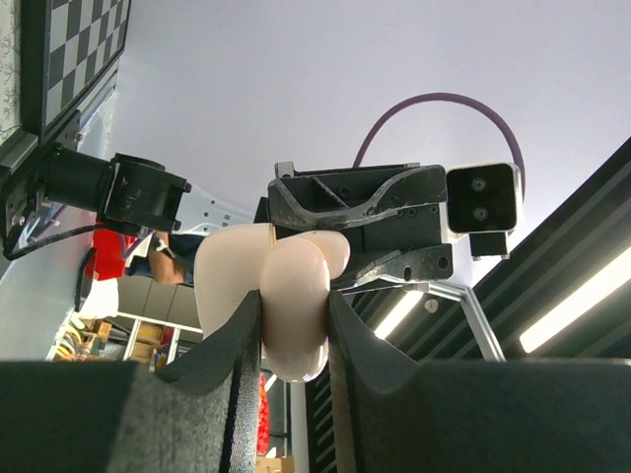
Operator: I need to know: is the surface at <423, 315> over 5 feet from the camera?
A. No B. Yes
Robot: B
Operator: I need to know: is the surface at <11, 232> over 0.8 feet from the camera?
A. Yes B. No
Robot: A
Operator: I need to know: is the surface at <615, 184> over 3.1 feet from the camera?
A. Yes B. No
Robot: A
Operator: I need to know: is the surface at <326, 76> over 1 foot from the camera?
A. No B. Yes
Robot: B
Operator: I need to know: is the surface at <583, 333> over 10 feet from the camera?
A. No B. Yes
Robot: A
